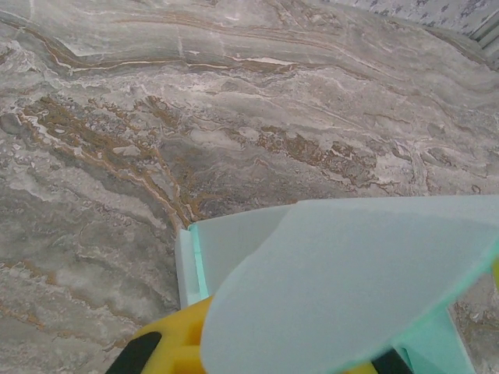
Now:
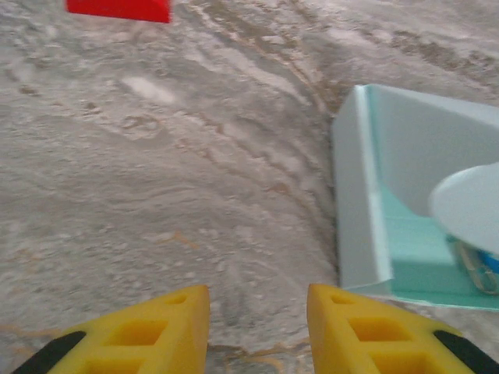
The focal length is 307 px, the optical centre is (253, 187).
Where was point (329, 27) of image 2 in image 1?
[192, 129]
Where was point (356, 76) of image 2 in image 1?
[219, 184]
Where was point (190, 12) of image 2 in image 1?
[22, 125]
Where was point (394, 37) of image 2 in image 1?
[260, 133]
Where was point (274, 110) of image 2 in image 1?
[123, 241]
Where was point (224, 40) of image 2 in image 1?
[65, 158]
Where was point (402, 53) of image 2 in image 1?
[268, 151]
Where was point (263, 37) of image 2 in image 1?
[114, 149]
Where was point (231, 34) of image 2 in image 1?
[74, 149]
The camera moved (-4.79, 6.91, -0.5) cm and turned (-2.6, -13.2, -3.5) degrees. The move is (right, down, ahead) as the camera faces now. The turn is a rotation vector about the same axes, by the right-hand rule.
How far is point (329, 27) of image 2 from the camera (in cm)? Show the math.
In image 1: (192, 129)
Lens distortion: small
Without the rotation = (192, 129) rotated by (2.6, 13.2, 3.5) degrees = (267, 114)
Disparity in y = 114 - 27 = 87 px
Pixels from centre = 114 - 187 = -73 px
Depth = (focal length · move down - pixels from centre · move ahead) / disparity = (307 · 6.91 - (-73) · (-0.5)) / 87 = (2121.37 - 36.5) / 87 = 2084.87 / 87 = 24.0 cm
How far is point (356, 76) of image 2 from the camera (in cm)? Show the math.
In image 1: (219, 184)
Lens distortion: small
Without the rotation = (219, 184) rotated by (2.6, 13.2, 3.5) degrees = (291, 170)
Disparity in y = 170 - 76 = 94 px
Pixels from centre = 170 - 187 = -17 px
Depth = (focal length · move down - pixels from centre · move ahead) / disparity = (307 · 6.91 - (-17) · (-0.5)) / 94 = (2121.37 - 8.5) / 94 = 2112.87 / 94 = 22.5 cm
